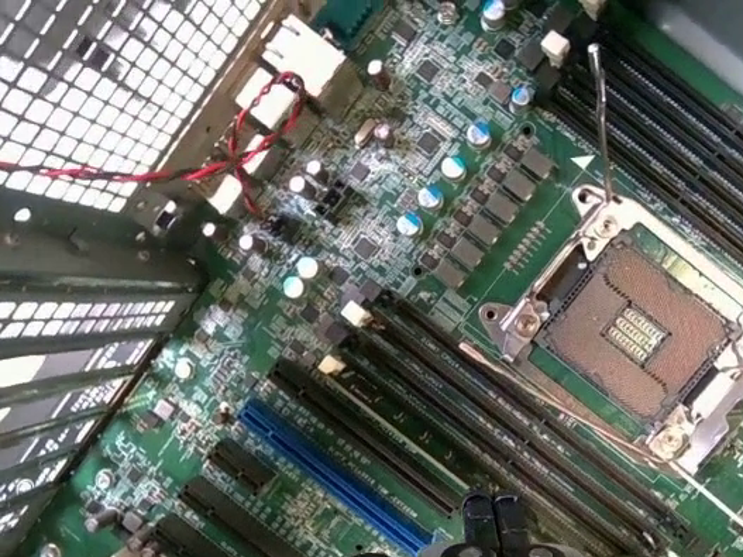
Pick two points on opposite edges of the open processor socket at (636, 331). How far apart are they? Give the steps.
Real span ≈ 8.4 cm
Endpoints: (550, 263), (733, 408)
Span in the image = √((733 − 550)² + (408 − 263)²) = 233 px
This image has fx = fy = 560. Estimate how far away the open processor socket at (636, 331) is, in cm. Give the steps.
Distance = focal length × real span / span in the image = 560 × 8.4 / 233 = 20.2 cm
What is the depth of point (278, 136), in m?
0.194
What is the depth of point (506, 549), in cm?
11.7
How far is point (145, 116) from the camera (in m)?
0.160
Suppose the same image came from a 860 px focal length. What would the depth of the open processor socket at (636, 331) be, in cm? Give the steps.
Distance = focal length × real span / span in the image = 860 × 8.4 / 233 = 31.0 cm
